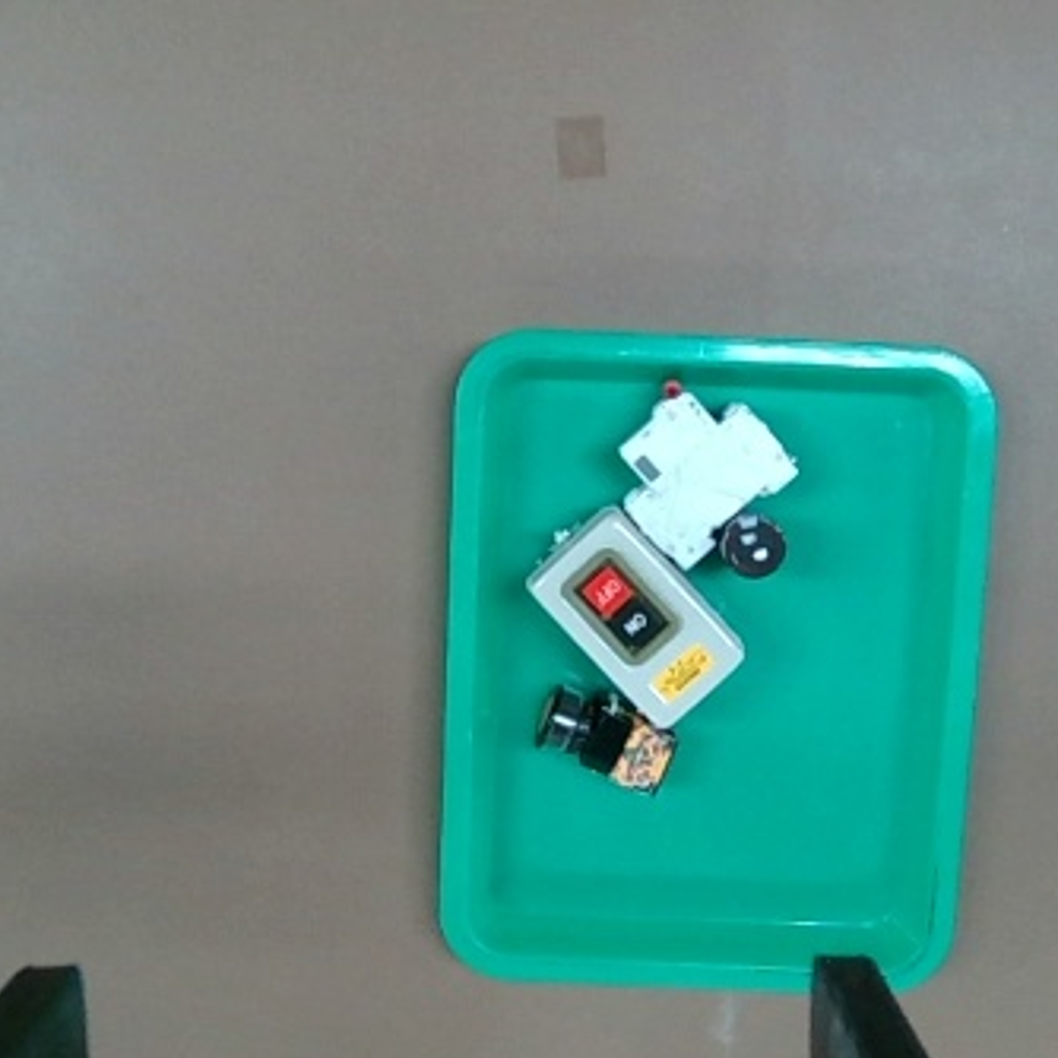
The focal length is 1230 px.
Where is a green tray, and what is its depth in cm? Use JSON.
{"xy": [799, 837], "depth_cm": 64.4}
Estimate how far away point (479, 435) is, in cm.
59.3
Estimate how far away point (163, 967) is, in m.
0.660
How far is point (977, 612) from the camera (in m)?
0.602
